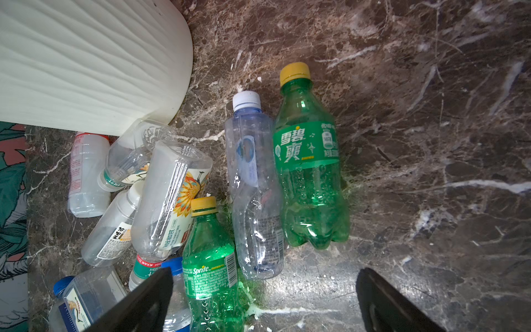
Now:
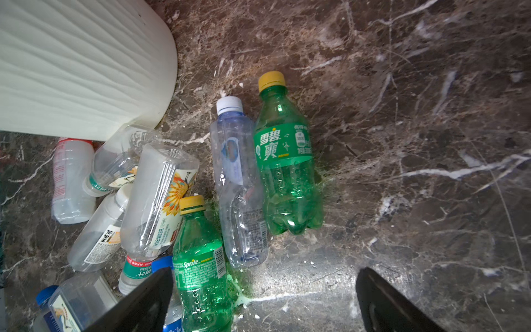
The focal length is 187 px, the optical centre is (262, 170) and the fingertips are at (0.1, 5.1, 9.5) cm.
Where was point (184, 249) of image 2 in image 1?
[194, 253]
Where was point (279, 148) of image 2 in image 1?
[302, 150]
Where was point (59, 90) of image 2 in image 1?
[70, 82]
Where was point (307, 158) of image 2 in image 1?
[333, 161]
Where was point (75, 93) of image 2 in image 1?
[86, 86]
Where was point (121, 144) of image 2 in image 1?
[134, 139]
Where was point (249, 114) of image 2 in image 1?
[267, 110]
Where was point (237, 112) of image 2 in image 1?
[254, 109]
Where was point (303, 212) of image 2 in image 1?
[327, 223]
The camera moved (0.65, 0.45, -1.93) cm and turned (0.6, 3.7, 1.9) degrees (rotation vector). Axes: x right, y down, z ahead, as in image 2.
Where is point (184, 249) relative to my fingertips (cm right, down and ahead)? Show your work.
In image 1: (194, 253)
Lens distortion: small, but non-square pixels can throw off triangulation
Estimated depth ≈ 21.7 cm
Right of the camera ≈ -9.2 cm
Down from the camera ≈ 8.5 cm
Offset = (right, down, depth) - fingertips = (-9.2, 8.5, 21.7) - (0.1, 5.1, 9.5) = (-9.3, 3.4, 12.2) cm
Between the fingers? no
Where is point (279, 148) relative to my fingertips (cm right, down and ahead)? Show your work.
In image 1: (302, 150)
Lens distortion: small
With the camera's turn undone = (302, 150) rotated by (-0.6, -3.7, -1.9) degrees = (289, 151)
Disparity in x = 289 - 279 = 10 px
Pixels from centre = 289 - 262 = 27 px
Depth = (focal length * move right - pixels from centre * move ahead) / disparity = (187 * 0.65 - 27 * (-1.93)) / 10 = (121.55 - (-52.11)) / 10 = 173.66 / 10 = 17.4 cm
Right of the camera ≈ 1.5 cm
Down from the camera ≈ -1.9 cm
Offset = (right, down, depth) - fingertips = (1.5, -1.9, 17.4) - (0.1, 5.1, 9.5) = (1.4, -7.0, 7.9) cm
Between the fingers? no
